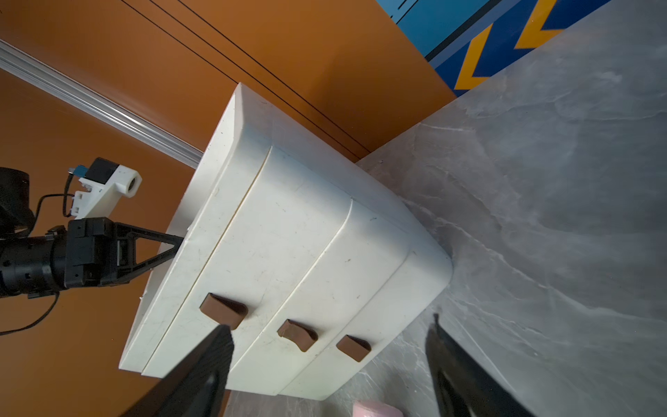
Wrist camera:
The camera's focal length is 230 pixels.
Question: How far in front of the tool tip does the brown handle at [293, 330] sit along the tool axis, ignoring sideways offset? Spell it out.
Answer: nine centimetres

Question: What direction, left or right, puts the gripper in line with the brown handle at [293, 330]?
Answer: left

